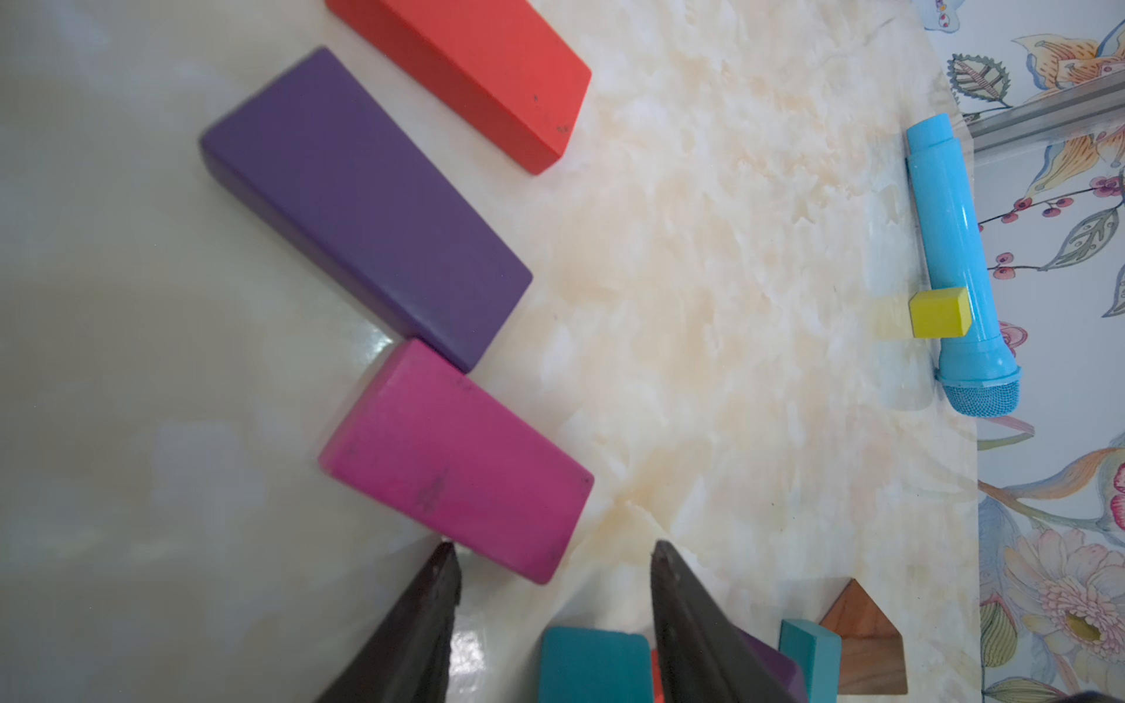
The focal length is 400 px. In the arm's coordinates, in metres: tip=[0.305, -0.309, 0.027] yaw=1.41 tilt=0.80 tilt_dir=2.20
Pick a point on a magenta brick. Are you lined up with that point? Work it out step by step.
Magenta brick: at (456, 462)
Spot straight below the gripper: (552, 562)
Offset right in the picture ≈ -0.026 m
Offset up in the picture ≈ 0.026 m
Picture right, in the arm's axes = (cos(yaw), sin(yaw)) = (cos(1.41), sin(1.41)) = (0.160, 0.987)
Picture up, in the arm's axes = (-sin(yaw), cos(yaw)) = (-0.987, 0.160)
Move = offset right × picture right + offset up × picture up = -0.026 × (0.160, 0.987) + 0.026 × (-0.987, 0.160) = (-0.030, -0.022) m
Goal = tip + move = (0.305, -0.309) + (-0.030, -0.022) = (0.275, -0.331) m
Distance to move = √((-0.030)² + (-0.022)²) = 0.037 m
Lined up (within 0.02 m)? 0.037 ≥ 0.02, so no
